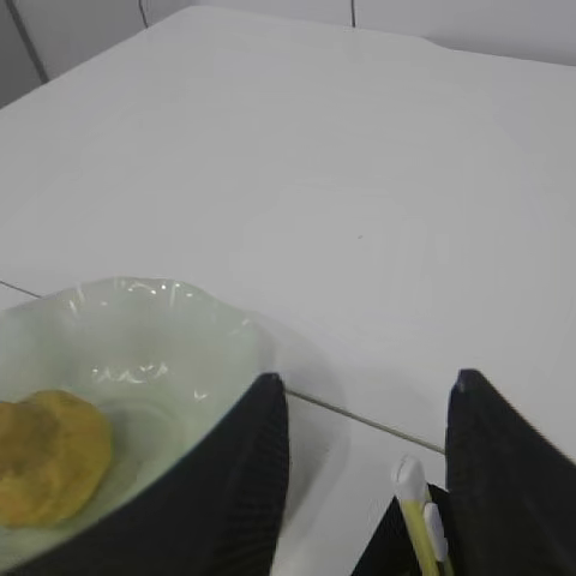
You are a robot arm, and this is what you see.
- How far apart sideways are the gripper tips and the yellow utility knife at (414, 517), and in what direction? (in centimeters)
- Right 2 cm
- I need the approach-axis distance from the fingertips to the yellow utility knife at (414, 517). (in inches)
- 3 in
